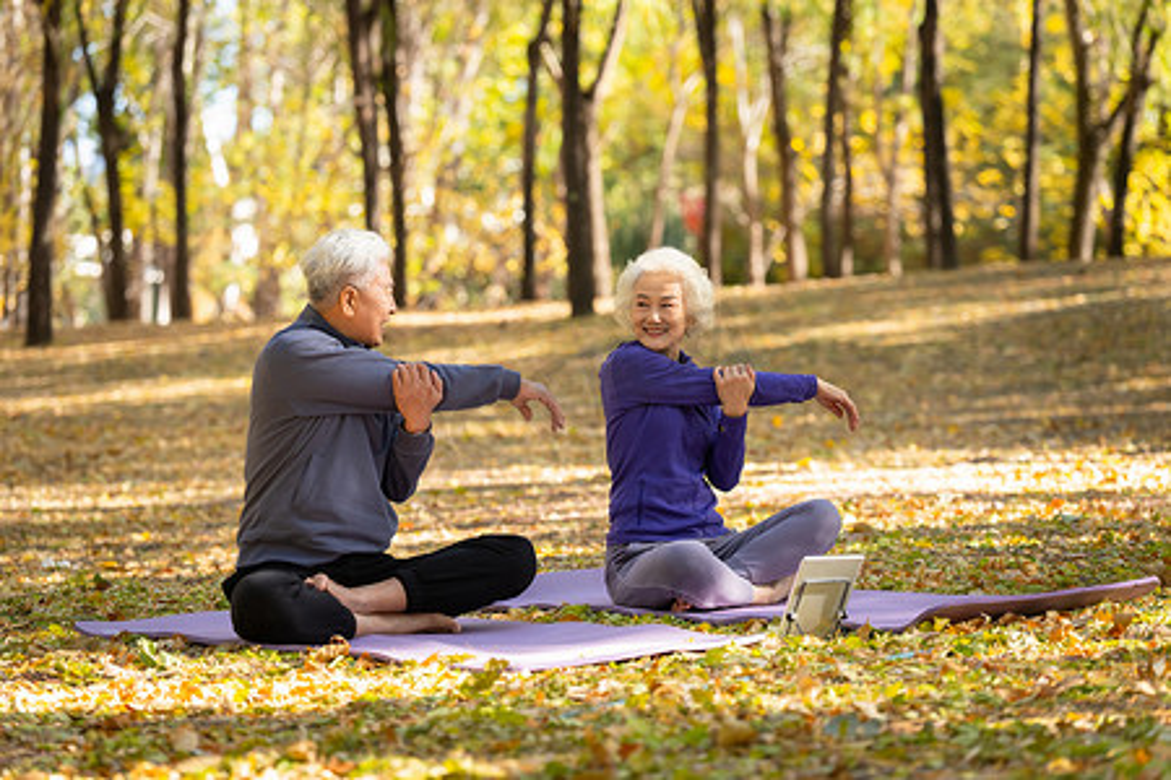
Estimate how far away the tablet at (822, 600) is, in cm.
957.3
